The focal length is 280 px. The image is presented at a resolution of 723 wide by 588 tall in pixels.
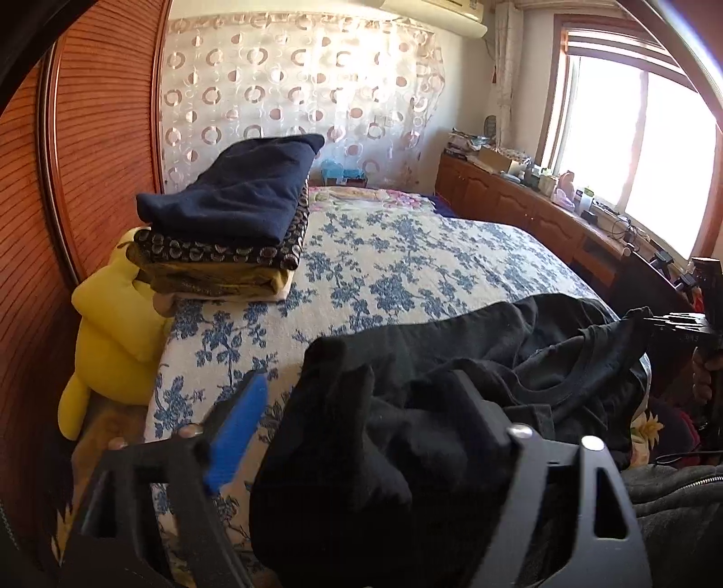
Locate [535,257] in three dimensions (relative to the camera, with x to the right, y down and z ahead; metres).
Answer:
(0.344, -0.090, 0.447)

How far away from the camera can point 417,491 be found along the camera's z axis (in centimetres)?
12.9

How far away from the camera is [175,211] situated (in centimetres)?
20.8

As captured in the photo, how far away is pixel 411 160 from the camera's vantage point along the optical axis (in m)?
2.007

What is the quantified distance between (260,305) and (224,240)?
0.071m

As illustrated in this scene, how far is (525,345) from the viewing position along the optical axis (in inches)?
9.73

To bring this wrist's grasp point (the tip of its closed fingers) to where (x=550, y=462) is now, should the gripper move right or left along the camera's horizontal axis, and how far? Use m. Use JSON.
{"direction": "right", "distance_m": 0.053}

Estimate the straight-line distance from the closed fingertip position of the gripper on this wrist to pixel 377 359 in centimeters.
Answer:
7.0

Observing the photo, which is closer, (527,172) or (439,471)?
(439,471)

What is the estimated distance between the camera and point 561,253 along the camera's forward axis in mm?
1174

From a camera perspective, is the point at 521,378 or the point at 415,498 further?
the point at 521,378

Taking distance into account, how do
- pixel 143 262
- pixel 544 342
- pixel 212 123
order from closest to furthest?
pixel 143 262
pixel 544 342
pixel 212 123

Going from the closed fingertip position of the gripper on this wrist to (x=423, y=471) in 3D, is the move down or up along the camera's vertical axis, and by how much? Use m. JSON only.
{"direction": "down", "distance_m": 0.062}

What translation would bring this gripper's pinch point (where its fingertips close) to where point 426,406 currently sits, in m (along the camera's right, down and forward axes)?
(0.048, 0.033, 0.042)

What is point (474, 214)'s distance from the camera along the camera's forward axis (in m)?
1.813

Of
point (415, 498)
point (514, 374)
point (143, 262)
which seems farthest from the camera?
point (143, 262)

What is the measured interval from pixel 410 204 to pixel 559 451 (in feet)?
4.757

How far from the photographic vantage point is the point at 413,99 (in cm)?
168.0

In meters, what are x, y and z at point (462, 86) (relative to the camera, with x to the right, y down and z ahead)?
(0.883, -1.791, 1.653)

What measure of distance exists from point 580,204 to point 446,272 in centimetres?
160.5

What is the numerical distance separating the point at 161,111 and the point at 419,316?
7.251 feet

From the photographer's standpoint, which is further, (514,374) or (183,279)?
(183,279)

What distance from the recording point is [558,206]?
3.992 feet

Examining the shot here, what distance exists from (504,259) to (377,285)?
0.248 m

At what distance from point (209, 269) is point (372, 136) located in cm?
203.0

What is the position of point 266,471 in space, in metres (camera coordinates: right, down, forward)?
(-0.051, 0.097, 0.136)

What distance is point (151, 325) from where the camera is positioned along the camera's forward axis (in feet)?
1.033
